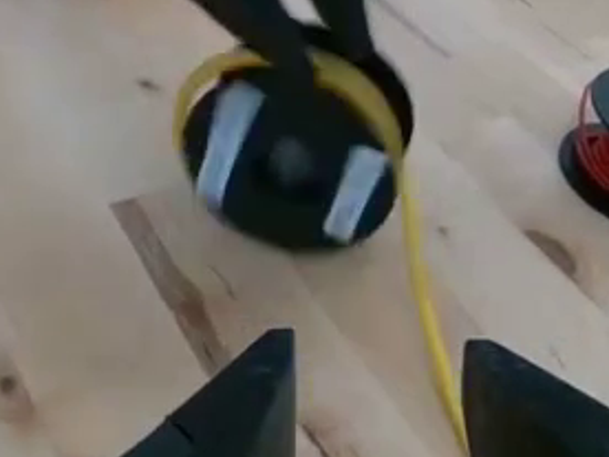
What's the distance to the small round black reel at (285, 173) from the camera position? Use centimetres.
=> Approximately 20.4 cm
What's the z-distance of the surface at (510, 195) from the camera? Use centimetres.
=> Approximately 27.9 cm
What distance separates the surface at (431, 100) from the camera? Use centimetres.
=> Approximately 31.4 cm
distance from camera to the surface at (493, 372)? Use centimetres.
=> Approximately 9.0 cm
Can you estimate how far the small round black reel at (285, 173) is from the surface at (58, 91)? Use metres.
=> Approximately 0.128 m
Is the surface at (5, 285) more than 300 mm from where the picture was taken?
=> No
